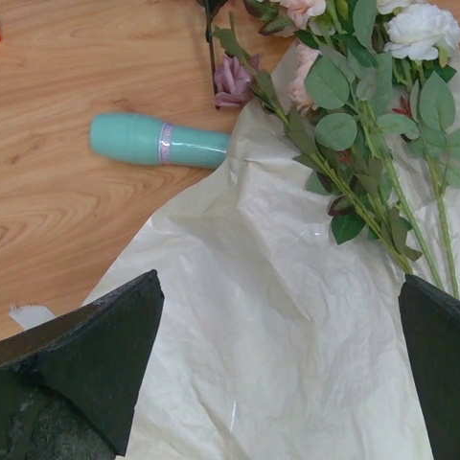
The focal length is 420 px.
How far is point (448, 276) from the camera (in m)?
0.38
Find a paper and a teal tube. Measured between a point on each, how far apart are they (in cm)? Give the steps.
Paper: at (278, 383), depth ≈ 34.0 cm
Teal tube: at (134, 138), depth ≈ 35.4 cm
Difference across the image ≈ 23.9 cm
Depth difference = 35.4 - 34.0 = 1.4 cm
Distance = √(difference across the image² + depth difference²) = √(23.9² + 1.4²) = 23.9 cm
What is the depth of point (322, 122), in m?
0.34
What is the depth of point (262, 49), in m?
0.42
